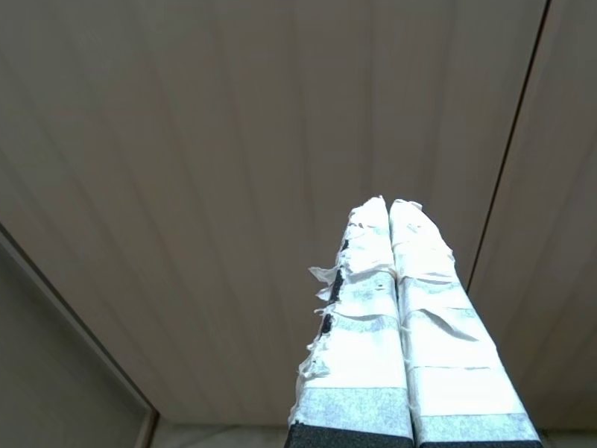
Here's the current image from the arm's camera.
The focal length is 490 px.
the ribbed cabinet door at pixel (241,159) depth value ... 359mm
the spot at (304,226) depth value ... 407mm
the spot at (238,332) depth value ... 548mm
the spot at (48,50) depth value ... 311mm
